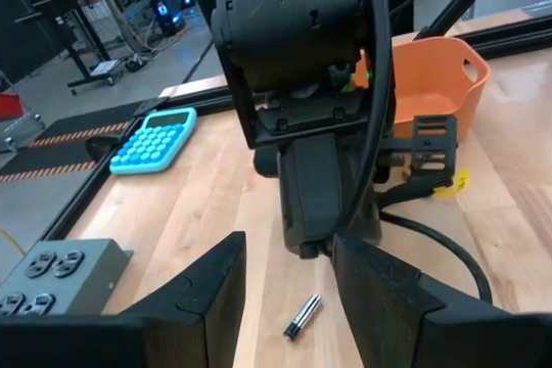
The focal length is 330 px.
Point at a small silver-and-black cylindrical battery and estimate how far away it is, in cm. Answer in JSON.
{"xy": [311, 306], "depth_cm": 27.7}
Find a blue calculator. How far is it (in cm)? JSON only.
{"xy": [147, 153], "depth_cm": 51.2}
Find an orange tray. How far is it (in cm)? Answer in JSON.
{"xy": [441, 67], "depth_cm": 42.1}
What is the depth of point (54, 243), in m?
0.38
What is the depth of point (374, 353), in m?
0.08
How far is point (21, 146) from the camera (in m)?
3.27
